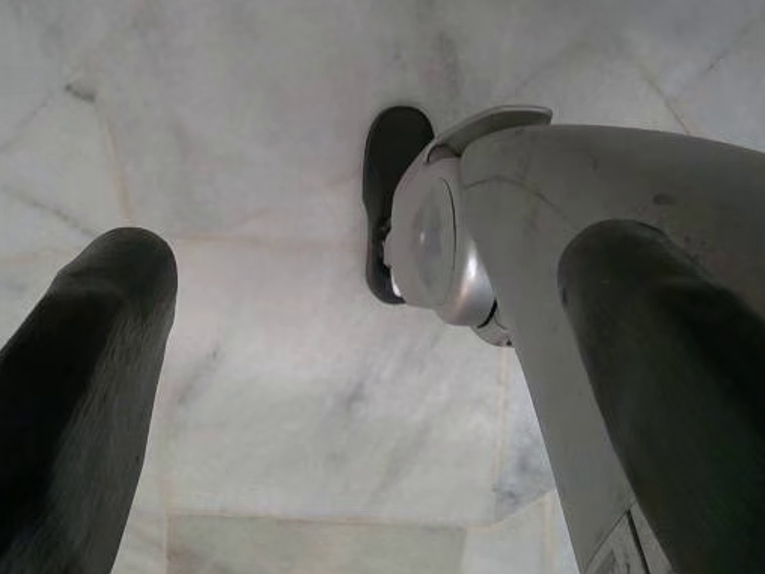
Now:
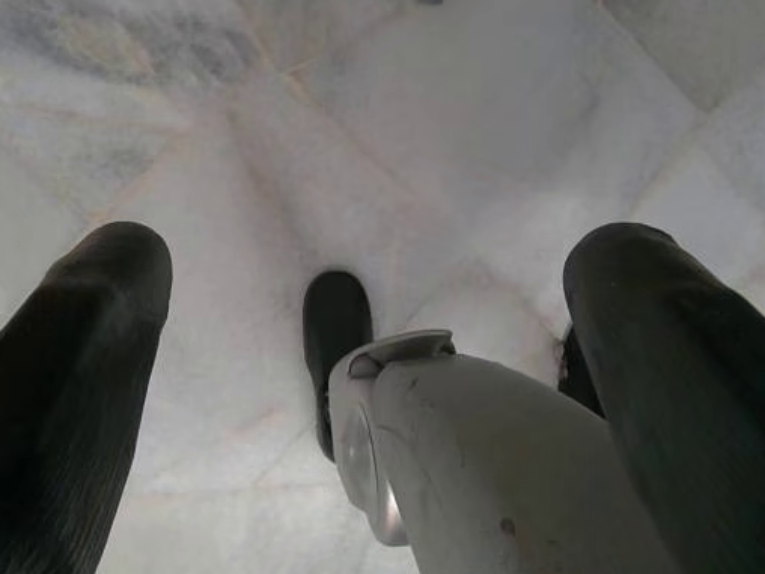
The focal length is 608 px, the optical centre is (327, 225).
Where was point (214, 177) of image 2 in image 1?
out of view
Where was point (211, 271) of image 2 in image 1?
[320, 12]
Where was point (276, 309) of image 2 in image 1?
[384, 59]
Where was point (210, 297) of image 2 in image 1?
[316, 40]
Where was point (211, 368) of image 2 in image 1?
[311, 116]
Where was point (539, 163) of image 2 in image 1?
out of view
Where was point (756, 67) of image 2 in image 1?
out of view
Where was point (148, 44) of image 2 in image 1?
out of view
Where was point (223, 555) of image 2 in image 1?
[306, 306]
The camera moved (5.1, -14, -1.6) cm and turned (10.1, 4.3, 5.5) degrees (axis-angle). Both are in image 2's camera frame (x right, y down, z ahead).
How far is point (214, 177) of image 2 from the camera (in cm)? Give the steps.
Same point in image 1: out of view, so can't triangulate
Depth ≈ 60.4 cm
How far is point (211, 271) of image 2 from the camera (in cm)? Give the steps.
Same point in image 1: (320, 12)
Lens distortion: small
Without the rotation = (320, 12) rotated by (-10.1, -4.3, -5.5) degrees = (261, 129)
Disparity in y = 129 − 271 = -142 px
Pixels from centre = 129 − 225 = -96 px
Depth = (focal length × move down − pixels from centre × move ahead) / disparity = (608 × (-14) − (-96) × (-1.6)) / (-142) = (-8512 − 153.6) / (-142) = -8665.6 / (-142) = 61.0 cm
